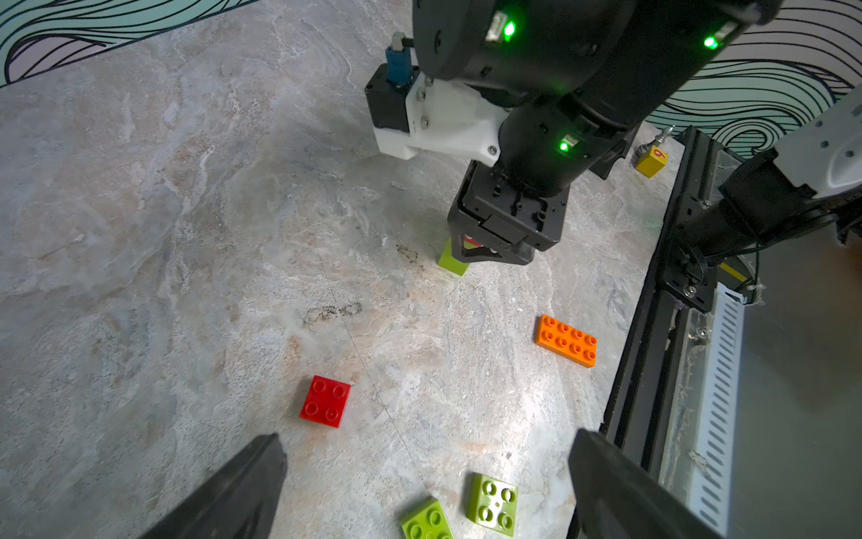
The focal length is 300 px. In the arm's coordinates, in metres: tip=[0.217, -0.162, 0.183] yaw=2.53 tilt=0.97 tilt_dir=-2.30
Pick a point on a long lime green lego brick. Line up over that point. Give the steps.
Long lime green lego brick: pixel (495, 495)
Where the gripper would land: (387, 446)
Error right in the image ≈ 0.088 m
Error up in the image ≈ -0.032 m
Image right, in the arm's axes = (cos(yaw), sin(yaw)) = (cos(2.53), sin(2.53)) = (-0.819, 0.574)
Image up, in the arm's axes = (-sin(yaw), cos(yaw)) = (-0.574, -0.819)
Move = error right × image right + error up × image up = 0.088 × (-0.819, 0.574) + (-0.032) × (-0.574, -0.819) = (-0.054, 0.077) m
Goal = tip + move = (0.217, -0.162) + (-0.054, 0.077) = (0.163, -0.085) m
Distance to move = √((-0.054)² + 0.077²) = 0.094 m
Already lined up (within 0.02 m)? 0.094 ≥ 0.02, so no
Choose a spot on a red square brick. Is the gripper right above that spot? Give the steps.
Red square brick: pixel (324, 405)
Where the gripper would land: (387, 446)
Error right in the image ≈ -0.054 m
Error up in the image ≈ 0.028 m
Image right, in the arm's axes = (cos(yaw), sin(yaw)) = (cos(2.53), sin(2.53)) = (-0.819, 0.574)
Image up, in the arm's axes = (-sin(yaw), cos(yaw)) = (-0.574, -0.819)
Move = error right × image right + error up × image up = -0.054 × (-0.819, 0.574) + 0.028 × (-0.574, -0.819) = (0.028, -0.054) m
Goal = tip + move = (0.217, -0.162) + (0.028, -0.054) = (0.245, -0.216) m
Distance to move = √(0.028² + (-0.054)²) = 0.061 m
Lined up (within 0.02 m)? 0.061 ≥ 0.02, so no
